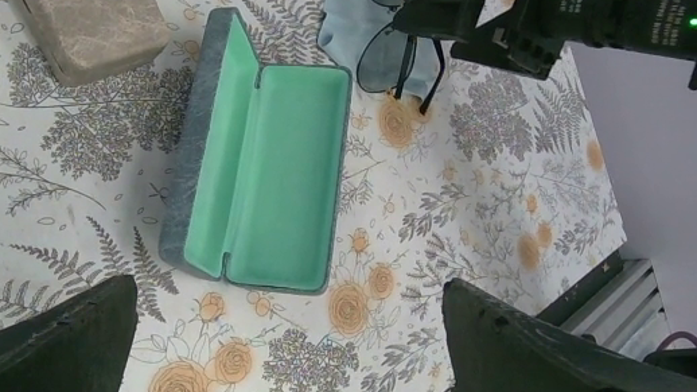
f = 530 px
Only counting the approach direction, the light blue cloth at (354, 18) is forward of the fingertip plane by 0.346 m.
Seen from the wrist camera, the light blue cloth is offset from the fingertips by 0.053 m right.
